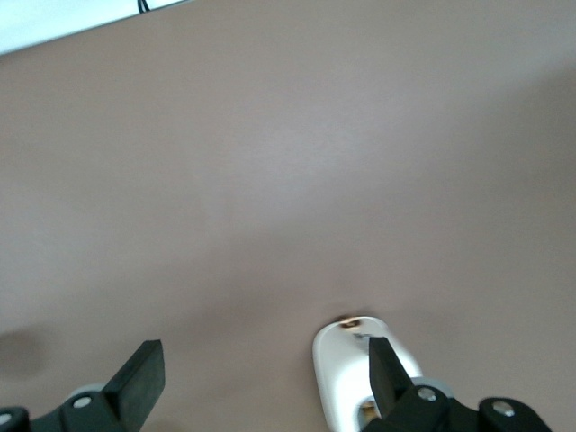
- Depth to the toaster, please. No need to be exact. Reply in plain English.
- Somewhere near 50 cm.
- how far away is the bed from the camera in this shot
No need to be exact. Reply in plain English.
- I can't answer that: there isn't a bed in the photo.
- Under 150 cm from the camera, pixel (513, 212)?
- yes
